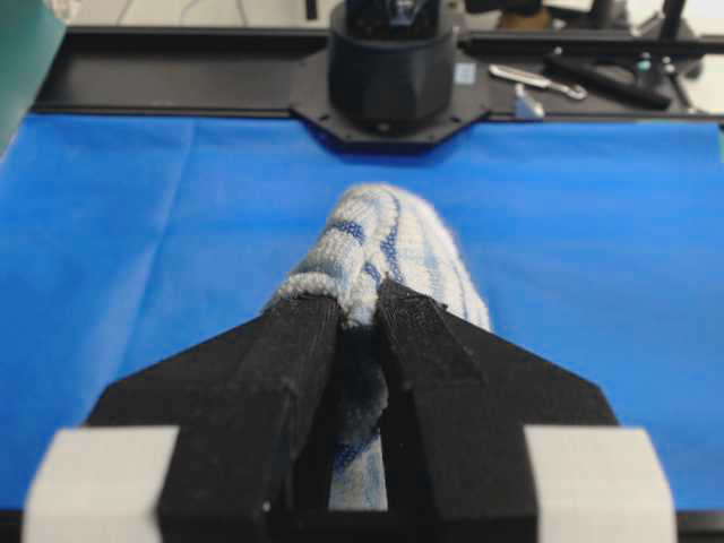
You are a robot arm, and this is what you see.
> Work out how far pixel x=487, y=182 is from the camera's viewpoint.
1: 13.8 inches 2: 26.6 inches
2
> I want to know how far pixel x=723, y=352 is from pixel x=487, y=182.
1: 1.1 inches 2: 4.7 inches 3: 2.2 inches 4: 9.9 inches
4
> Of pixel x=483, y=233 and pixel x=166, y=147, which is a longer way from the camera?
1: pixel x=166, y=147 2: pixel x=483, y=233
1
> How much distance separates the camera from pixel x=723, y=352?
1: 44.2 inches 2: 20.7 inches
2
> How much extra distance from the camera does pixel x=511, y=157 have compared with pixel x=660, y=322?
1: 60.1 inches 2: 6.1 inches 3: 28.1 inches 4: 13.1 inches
2
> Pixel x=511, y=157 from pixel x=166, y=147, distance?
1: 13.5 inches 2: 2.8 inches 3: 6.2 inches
1
